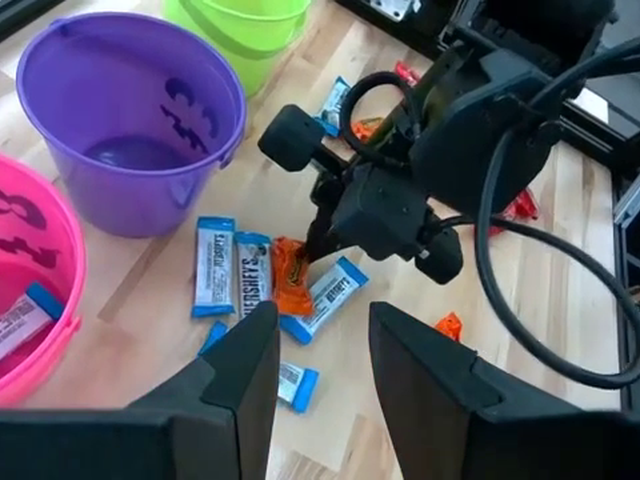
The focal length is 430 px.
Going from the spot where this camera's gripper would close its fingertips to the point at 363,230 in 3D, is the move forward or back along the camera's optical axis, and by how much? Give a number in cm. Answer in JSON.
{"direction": "forward", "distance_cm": 16.6}

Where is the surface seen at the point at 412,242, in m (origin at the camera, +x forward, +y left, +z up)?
(0.276, -0.057, -0.001)

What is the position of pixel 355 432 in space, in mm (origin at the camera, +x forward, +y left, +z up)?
(349, -28, -155)

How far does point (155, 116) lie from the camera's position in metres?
0.38

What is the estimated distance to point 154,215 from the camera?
31.6 centimetres

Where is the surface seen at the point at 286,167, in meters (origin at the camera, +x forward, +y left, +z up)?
(0.319, 0.026, 0.054)

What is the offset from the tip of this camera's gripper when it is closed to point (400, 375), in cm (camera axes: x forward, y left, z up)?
(-2.5, -1.4, -0.6)

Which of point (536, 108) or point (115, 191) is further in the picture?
point (115, 191)

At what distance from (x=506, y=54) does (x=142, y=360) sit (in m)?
0.30

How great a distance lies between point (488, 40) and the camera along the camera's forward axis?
0.24m

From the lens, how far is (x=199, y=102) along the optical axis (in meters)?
0.36

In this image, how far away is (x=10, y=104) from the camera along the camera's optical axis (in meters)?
0.36

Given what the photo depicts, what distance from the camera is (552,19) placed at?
249 mm

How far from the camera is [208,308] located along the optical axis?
34.0 centimetres

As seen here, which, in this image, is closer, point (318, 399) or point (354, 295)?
point (318, 399)

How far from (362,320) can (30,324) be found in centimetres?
26.5

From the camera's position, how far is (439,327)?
404 millimetres

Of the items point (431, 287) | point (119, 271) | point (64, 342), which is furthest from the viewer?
point (431, 287)

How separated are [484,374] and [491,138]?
0.561ft

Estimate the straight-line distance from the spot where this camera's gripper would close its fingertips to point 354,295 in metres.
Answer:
0.30

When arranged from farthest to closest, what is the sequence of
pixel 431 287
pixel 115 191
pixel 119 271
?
pixel 431 287 → pixel 119 271 → pixel 115 191

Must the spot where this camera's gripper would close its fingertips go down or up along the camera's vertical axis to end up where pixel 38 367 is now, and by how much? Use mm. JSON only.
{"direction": "down", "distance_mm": 40}

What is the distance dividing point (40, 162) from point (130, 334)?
171mm

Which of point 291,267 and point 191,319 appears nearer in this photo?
point 191,319

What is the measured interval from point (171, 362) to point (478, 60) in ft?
0.93

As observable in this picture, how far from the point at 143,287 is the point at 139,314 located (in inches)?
0.89

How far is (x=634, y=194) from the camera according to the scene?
63.4 cm
